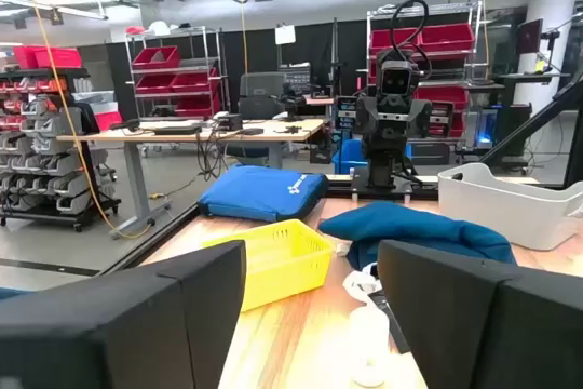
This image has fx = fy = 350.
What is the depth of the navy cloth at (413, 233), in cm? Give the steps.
True span ≈ 18.1 cm
Endpoints: (335, 237), (493, 230)
Span in pixels = √((493 − 335)² + (237 − 230)²) = 158 px
Distance = focal length × true span ÷ span in pixels = 350 × 18.1 ÷ 158 = 40.1 cm
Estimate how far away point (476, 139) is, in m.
3.463
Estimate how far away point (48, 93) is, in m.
2.460
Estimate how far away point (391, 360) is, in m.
0.331
